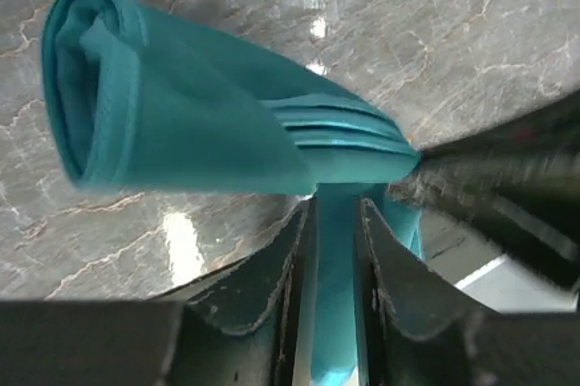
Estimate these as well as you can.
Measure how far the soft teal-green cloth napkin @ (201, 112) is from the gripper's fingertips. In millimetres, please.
46 millimetres
